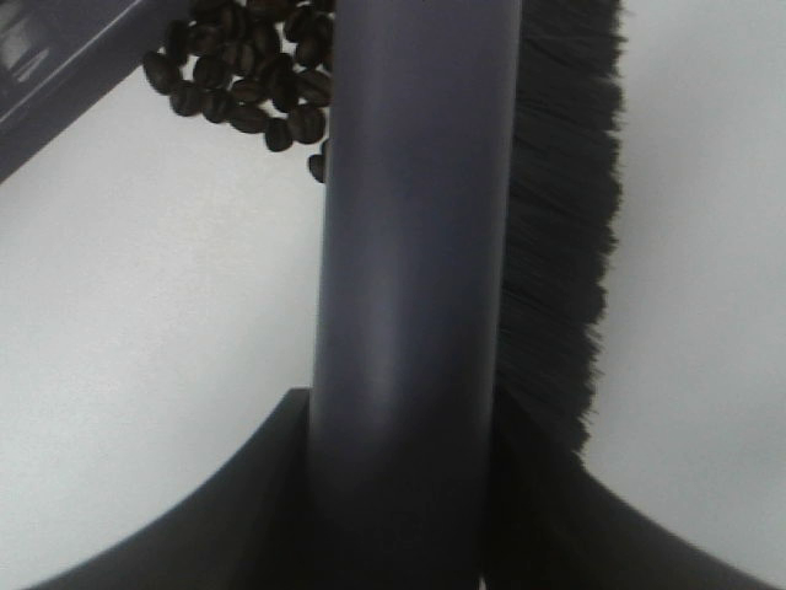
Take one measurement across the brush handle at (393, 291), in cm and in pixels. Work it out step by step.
Actual span ~ 2.8 cm
Endpoints: (321, 287), (497, 299)
Span in pixels = sqrt((497 - 321)**2 + (299 - 287)**2) = 176 px
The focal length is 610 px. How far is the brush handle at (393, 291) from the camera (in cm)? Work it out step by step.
Depth = focal length * actual span / span in pixels = 610 * 2.8 / 176 = 9.7 cm
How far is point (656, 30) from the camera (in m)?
0.163
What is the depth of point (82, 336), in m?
0.168
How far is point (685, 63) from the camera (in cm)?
16.5
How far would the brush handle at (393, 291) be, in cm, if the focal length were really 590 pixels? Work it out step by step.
Depth = focal length * actual span / span in pixels = 590 * 2.8 / 176 = 9.4 cm
